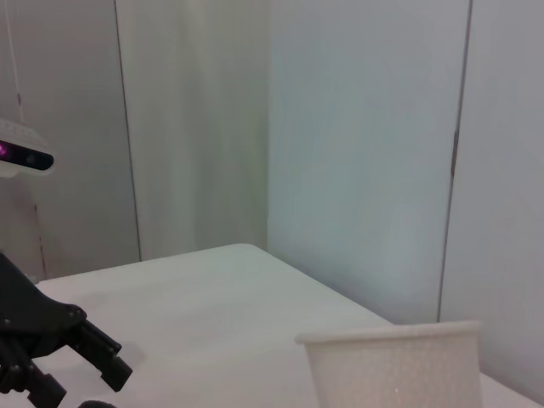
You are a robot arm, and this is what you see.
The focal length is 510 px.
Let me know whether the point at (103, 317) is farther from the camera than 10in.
yes
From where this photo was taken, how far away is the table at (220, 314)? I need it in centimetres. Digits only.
64
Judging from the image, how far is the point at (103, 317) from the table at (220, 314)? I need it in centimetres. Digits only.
14
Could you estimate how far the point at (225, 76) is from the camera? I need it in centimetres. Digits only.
128
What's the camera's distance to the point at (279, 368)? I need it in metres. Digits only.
0.53
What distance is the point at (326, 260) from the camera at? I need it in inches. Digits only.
30
